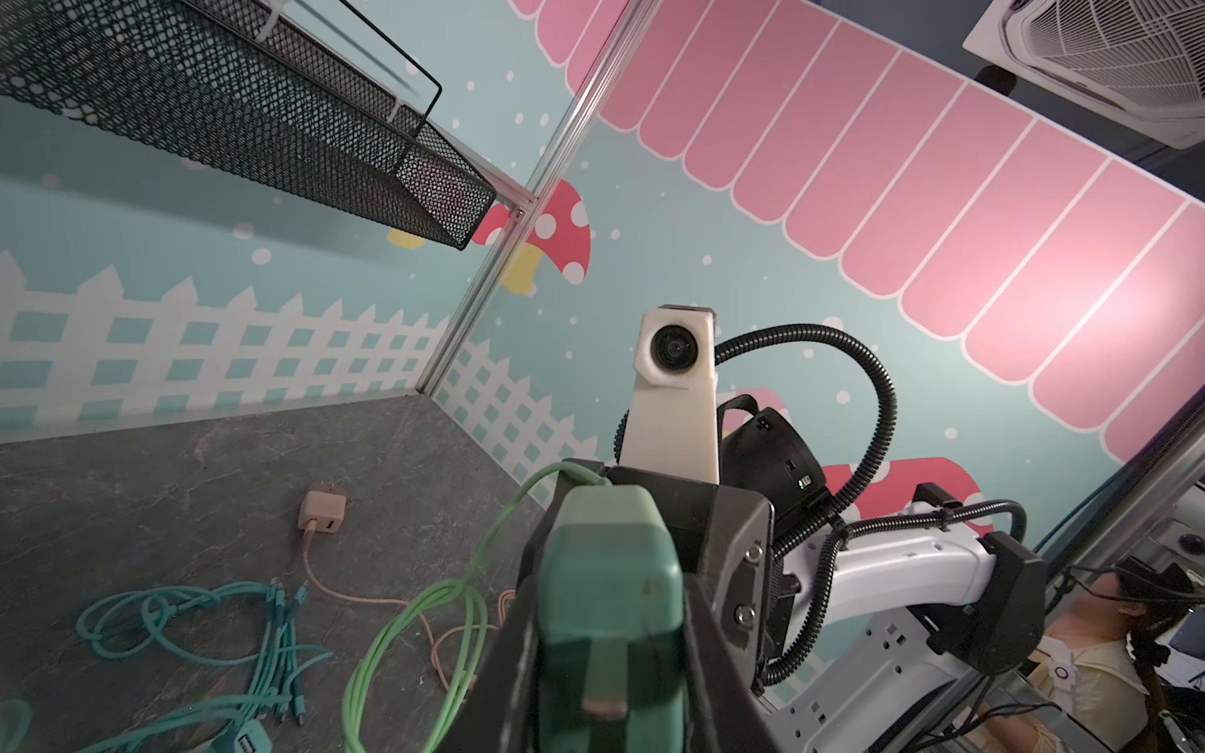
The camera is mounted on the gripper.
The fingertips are 373 millimetres off the table.
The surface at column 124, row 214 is 204 millimetres above the table.
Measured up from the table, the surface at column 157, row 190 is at 233 millimetres.
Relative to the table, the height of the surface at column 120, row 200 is 216 millimetres.
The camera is 432 millimetres above the table.
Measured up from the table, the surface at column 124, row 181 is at 233 millimetres.
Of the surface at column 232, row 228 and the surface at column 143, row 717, the surface at column 232, row 228 is higher.
